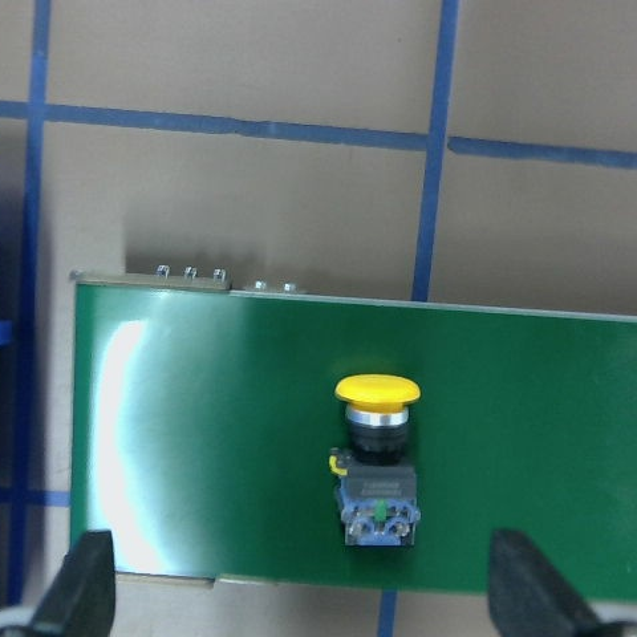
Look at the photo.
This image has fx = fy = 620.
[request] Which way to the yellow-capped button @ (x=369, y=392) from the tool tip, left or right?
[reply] Right.
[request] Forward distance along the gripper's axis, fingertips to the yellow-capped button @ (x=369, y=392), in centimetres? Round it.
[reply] 14 centimetres.
